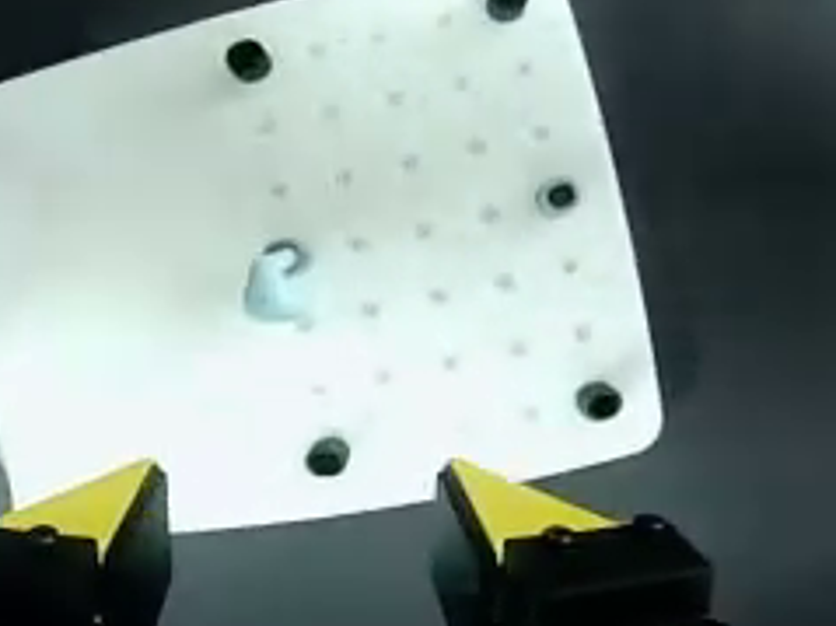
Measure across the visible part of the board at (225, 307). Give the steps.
True span ≈ 16.0 cm
Edges: (164, 32), (273, 524)
Apparent span = √((273 − 164)² + (524 − 32)²) = 504 px
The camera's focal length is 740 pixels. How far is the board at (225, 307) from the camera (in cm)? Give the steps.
Distance from the camera = focal length × true span ÷ apparent span = 740 × 16.0 ÷ 504 = 23.5 cm
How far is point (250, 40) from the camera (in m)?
0.22
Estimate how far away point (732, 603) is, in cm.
19.3
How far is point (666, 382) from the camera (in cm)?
20.5
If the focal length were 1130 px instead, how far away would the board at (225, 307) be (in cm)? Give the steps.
Distance from the camera = focal length × true span ÷ apparent span = 1130 × 16.0 ÷ 504 = 35.9 cm
